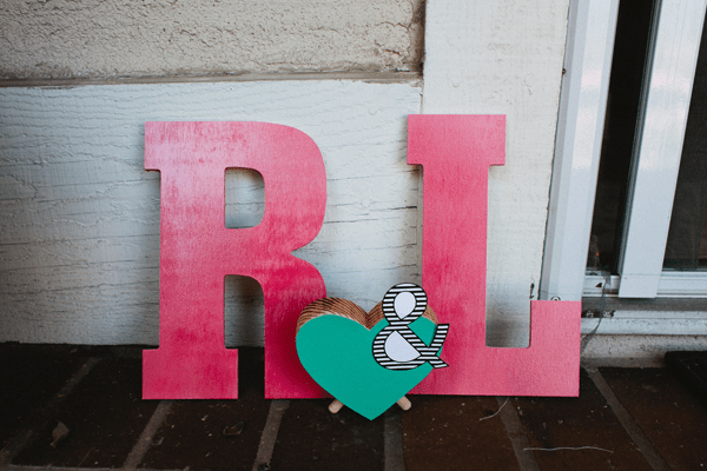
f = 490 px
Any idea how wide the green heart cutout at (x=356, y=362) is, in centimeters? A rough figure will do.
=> 14 cm
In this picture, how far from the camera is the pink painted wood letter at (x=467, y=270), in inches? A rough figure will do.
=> 23 in
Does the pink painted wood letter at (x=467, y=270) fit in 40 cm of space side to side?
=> yes
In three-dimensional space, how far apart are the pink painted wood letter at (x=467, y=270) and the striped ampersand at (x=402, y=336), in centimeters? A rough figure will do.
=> 12 cm
